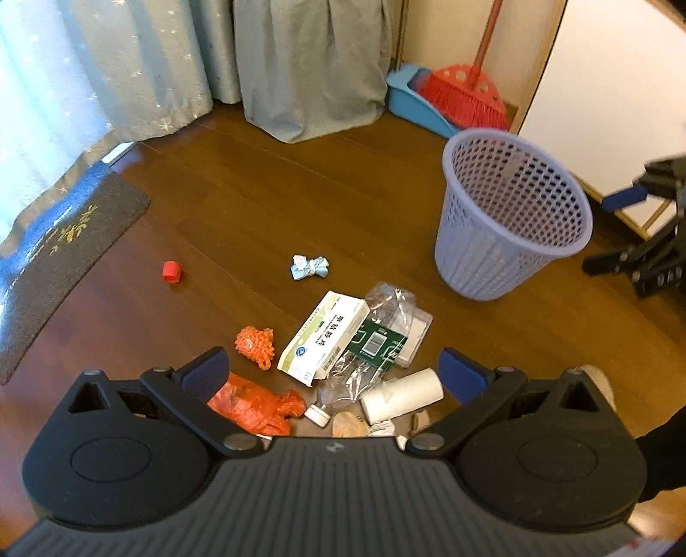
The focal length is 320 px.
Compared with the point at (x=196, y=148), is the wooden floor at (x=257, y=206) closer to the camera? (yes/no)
yes

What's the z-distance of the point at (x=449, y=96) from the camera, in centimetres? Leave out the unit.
69.5

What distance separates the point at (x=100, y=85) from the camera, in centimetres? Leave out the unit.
46.6

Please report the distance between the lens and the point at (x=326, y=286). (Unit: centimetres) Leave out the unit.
51.5

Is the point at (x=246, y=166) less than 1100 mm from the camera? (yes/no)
yes

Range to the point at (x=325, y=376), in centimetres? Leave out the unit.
41.0

